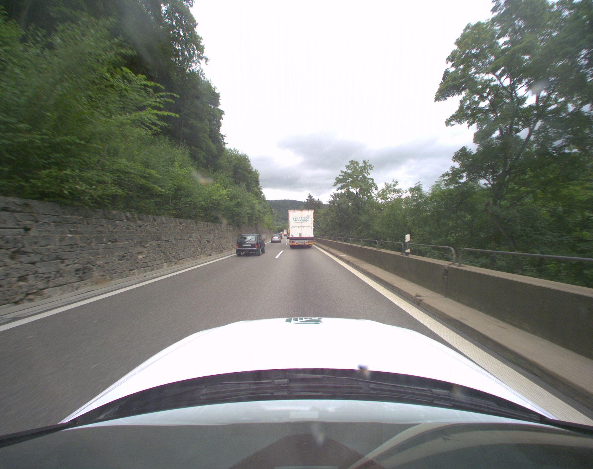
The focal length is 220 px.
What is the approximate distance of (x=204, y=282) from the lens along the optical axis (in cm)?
725

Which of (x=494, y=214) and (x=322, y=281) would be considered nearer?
(x=322, y=281)

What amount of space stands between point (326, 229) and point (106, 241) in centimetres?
5222

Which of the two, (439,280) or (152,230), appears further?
(152,230)

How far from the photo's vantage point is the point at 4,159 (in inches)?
200

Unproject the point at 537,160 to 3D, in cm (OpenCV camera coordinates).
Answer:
(1011, -306, 949)

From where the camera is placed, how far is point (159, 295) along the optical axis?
576 centimetres

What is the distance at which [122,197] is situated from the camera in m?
8.45

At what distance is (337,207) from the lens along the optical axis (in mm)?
43463

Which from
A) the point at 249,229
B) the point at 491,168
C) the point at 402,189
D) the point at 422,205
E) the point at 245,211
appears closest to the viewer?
the point at 491,168

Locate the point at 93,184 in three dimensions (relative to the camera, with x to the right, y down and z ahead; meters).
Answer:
(-6.17, -1.44, 6.62)

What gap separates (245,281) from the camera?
24.1ft

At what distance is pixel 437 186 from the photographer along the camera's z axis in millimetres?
15418

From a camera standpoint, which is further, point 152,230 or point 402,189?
point 402,189

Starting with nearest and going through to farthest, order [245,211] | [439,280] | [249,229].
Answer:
1. [439,280]
2. [245,211]
3. [249,229]

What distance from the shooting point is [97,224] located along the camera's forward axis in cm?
718

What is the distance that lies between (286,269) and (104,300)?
6.03 meters

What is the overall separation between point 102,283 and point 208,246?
845 cm

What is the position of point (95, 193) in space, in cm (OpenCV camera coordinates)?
(-663, -126, 716)

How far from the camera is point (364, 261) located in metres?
11.0

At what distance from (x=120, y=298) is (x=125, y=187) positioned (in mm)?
5416

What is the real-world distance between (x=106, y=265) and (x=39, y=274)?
1846 millimetres

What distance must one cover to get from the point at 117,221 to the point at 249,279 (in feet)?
17.3
